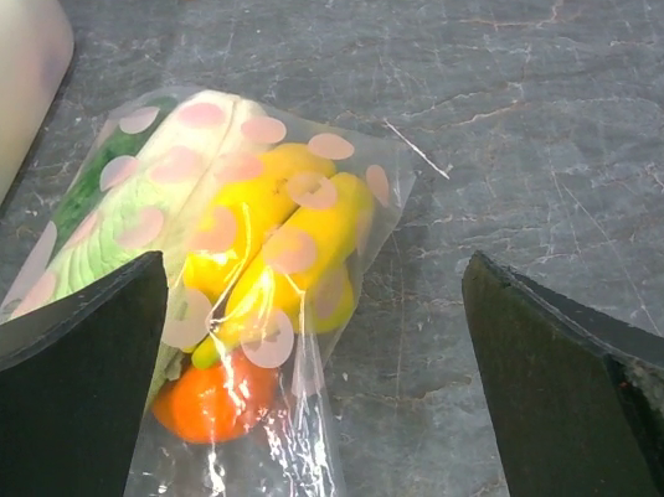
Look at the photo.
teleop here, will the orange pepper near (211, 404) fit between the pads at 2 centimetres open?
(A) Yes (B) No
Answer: (B)
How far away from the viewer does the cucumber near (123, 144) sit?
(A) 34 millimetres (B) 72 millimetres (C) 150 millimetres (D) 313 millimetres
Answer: (D)
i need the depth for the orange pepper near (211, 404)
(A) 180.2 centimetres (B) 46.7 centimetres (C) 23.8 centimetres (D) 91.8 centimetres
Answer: (C)
